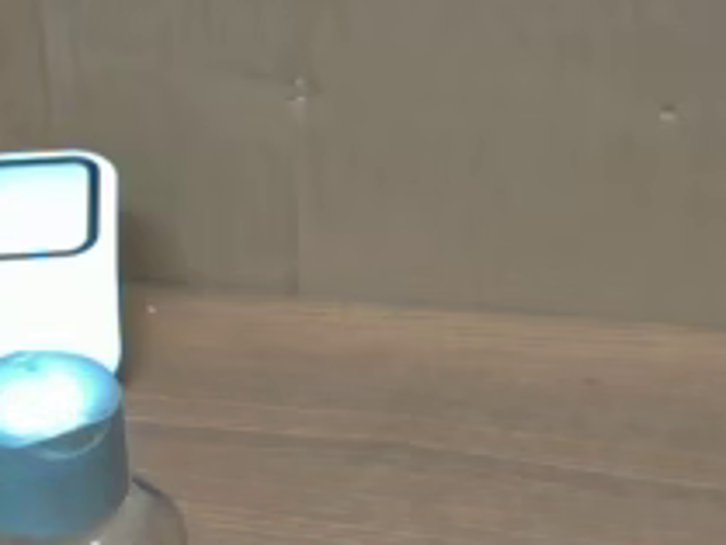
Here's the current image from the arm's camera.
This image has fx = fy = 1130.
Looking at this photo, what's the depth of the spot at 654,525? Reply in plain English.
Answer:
The depth of the spot at 654,525 is 44.9cm.
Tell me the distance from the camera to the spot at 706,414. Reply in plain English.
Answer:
Measured from the camera, the spot at 706,414 is 53.5cm away.
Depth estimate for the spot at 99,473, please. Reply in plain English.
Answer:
Relative to the camera, the spot at 99,473 sits at a depth of 20.4cm.
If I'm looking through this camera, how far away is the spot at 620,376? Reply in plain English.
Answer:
From the viewpoint of this photo, the spot at 620,376 is 56.8cm away.
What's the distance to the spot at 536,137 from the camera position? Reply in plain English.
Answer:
From the look of it, the spot at 536,137 is 59.6cm from the camera.
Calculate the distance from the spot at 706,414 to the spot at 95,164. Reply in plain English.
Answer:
The Euclidean distance from the spot at 706,414 to the spot at 95,164 measures 33.3cm.
